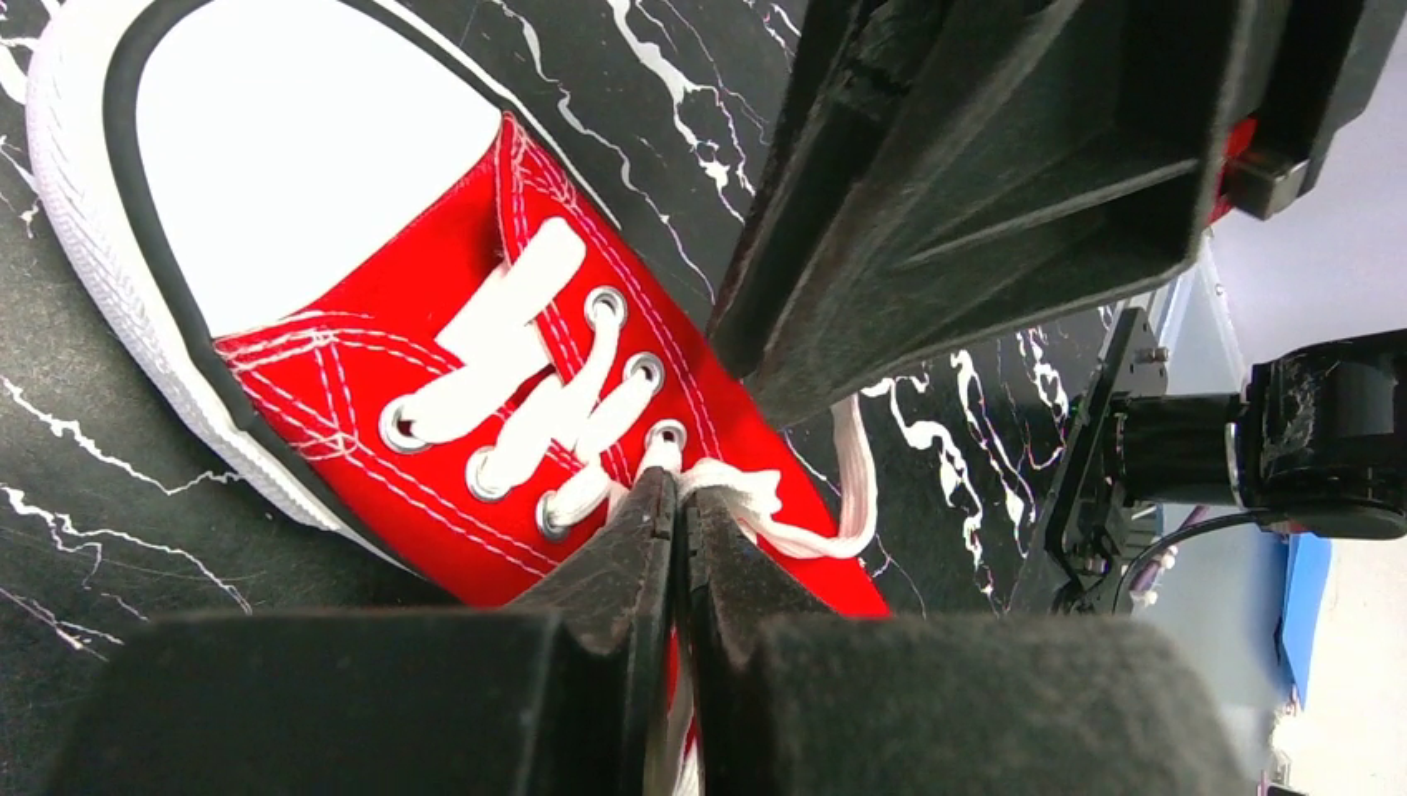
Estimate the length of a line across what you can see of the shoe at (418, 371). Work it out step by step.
Real size ≈ 8.3 cm
Edge pixels: (290, 515), (582, 189)
Size in the image = √((582 − 290)² + (515 − 189)²) = 438 px
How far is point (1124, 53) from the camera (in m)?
0.108
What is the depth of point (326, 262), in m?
0.109
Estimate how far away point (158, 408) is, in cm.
12.9
